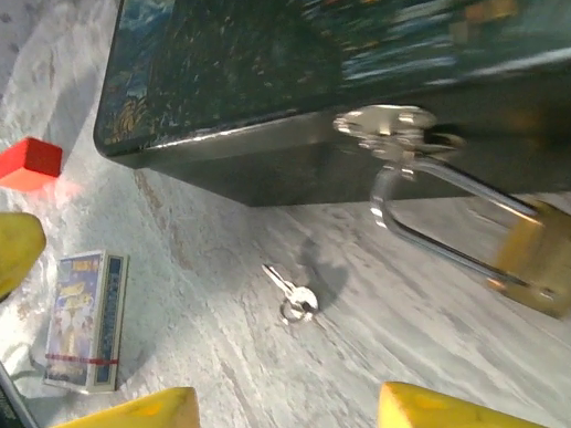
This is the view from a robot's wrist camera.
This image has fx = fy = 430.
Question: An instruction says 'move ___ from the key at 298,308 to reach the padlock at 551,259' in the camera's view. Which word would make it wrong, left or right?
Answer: Left.

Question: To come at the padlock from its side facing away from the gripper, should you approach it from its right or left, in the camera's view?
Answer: Right.

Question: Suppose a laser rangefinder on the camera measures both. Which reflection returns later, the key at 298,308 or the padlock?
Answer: The key.

